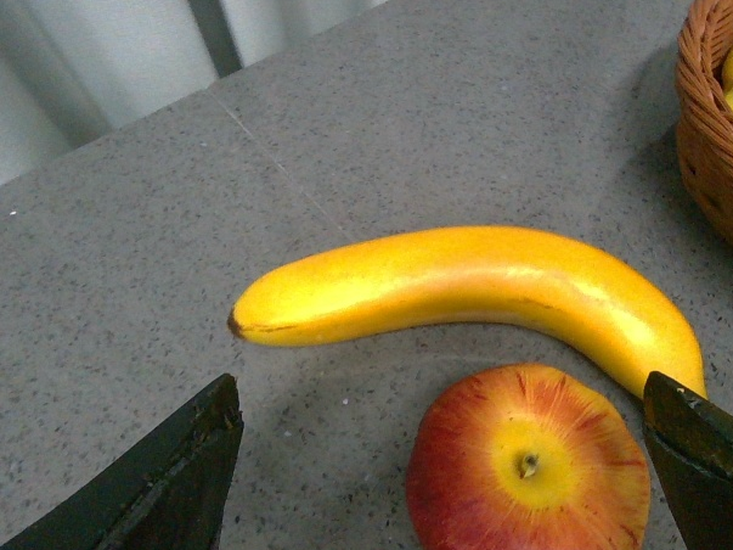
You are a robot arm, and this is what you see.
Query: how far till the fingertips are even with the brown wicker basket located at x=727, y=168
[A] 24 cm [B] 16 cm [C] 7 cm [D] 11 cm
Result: D
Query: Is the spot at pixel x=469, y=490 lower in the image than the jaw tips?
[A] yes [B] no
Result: A
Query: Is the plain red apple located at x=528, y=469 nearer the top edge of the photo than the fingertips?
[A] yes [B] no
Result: B
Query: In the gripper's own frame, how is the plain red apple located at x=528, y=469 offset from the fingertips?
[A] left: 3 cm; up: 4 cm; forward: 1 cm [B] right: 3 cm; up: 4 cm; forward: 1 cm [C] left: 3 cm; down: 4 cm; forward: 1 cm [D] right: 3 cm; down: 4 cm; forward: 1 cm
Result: D
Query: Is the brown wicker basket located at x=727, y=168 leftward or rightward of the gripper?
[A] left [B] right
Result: B
